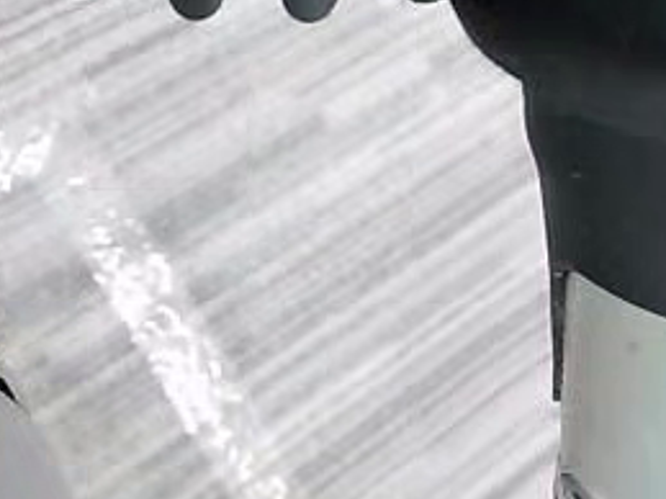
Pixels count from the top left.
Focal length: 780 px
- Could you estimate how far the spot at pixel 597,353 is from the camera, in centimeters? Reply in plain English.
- From where the picture was taken, the spot at pixel 597,353 is about 8.2 cm away.
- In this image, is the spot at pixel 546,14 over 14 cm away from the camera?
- no
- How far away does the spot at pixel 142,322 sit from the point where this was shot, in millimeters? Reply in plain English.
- The spot at pixel 142,322 appears at a camera distance of 571 mm.
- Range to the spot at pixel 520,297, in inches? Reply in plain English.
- The spot at pixel 520,297 has a depth from the camera of 27.5 in.
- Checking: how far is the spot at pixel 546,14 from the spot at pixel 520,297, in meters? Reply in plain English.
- From the spot at pixel 546,14 to the spot at pixel 520,297 it is 0.655 m.
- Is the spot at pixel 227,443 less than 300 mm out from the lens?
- no
